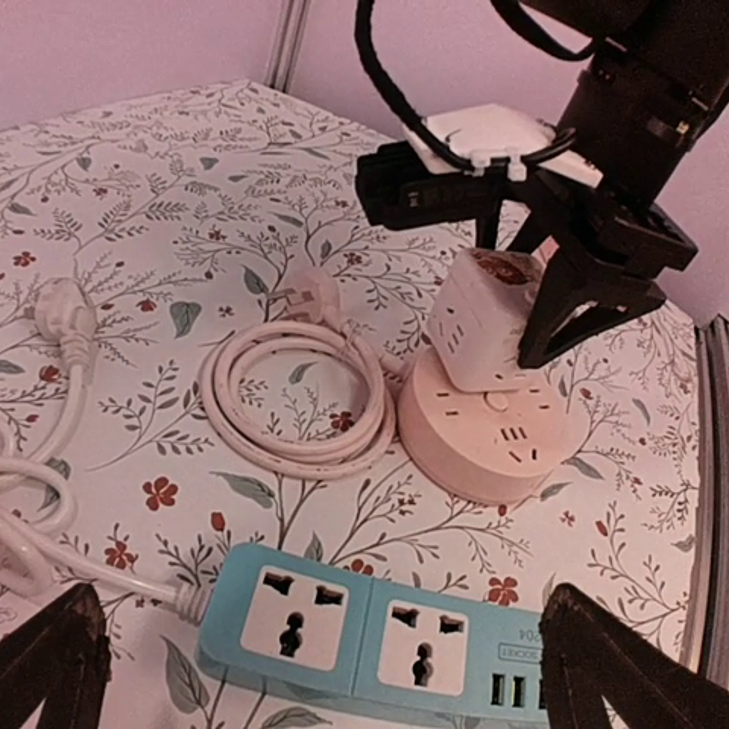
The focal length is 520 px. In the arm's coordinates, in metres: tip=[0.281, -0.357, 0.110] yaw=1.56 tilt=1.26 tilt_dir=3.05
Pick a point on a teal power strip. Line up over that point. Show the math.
Teal power strip: at (298, 629)
Going straight down, the gripper lands at: (252, 701)
Gap right in the picture ≈ 0.011 m
Gap up in the picture ≈ 0.023 m
Picture right, in the arm's axes = (cos(yaw), sin(yaw)) = (cos(1.56), sin(1.56)) = (0.011, 1.000)
Picture up, in the arm's axes = (-sin(yaw), cos(yaw)) = (-1.000, 0.011)
Move = gap right · picture right + gap up · picture up = 0.011 · (0.011, 1.000) + 0.023 · (-1.000, 0.011) = (-0.023, 0.011) m
Target = tip + move = (0.281, -0.357) + (-0.023, 0.011) = (0.258, -0.346) m
Distance to move = √((-0.023)² + 0.011²) = 0.025 m
Already lined up (within 0.02 m)? 0.025 ≥ 0.02, so no
